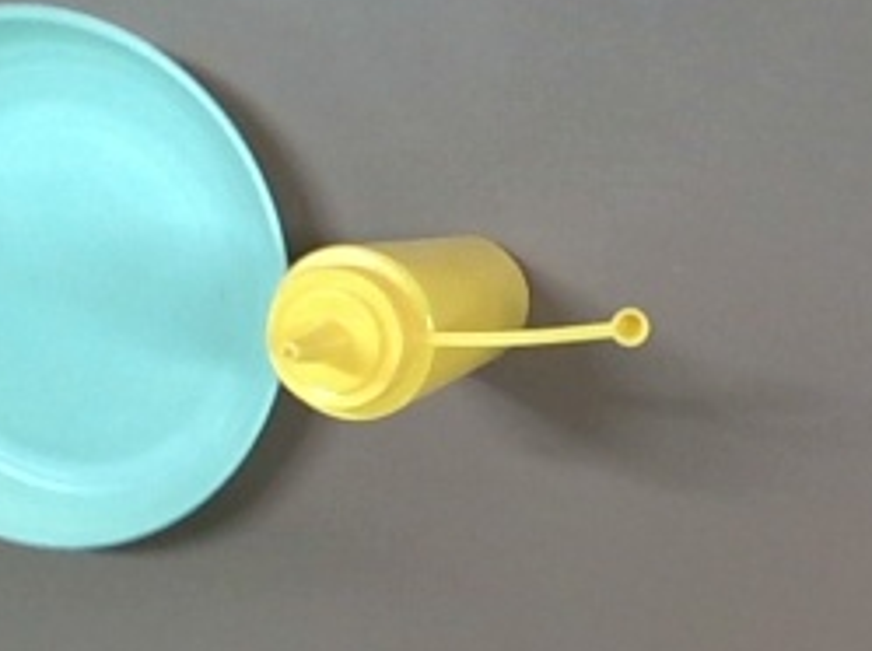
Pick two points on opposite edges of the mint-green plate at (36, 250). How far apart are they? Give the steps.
Physical size ≈ 20.0 cm
Edge pixels: (17, 539), (59, 13)
Apparent size = √((59 − 17)² + (539 − 13)²) = 528 px
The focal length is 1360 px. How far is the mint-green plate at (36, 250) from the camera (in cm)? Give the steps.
Distance = focal length × physical size ÷ apparent size = 1360 × 20.0 ÷ 528 = 51.5 cm
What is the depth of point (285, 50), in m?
0.494
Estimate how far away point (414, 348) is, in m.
0.370
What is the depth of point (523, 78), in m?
0.483
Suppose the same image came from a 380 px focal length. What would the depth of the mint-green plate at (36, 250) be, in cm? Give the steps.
Distance = focal length × physical size ÷ apparent size = 380 × 20.0 ÷ 528 = 14.4 cm
